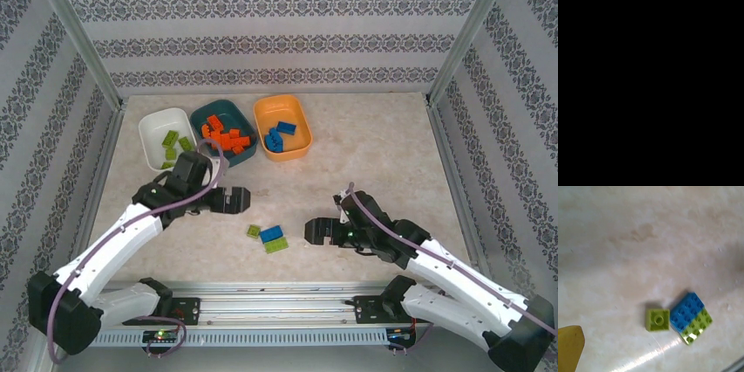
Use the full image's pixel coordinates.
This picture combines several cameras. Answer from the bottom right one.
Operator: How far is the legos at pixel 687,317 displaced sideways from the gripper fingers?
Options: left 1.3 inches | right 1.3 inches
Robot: right 1.3 inches
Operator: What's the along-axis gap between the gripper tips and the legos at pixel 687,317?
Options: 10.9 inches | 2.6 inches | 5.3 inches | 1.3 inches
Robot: 5.3 inches
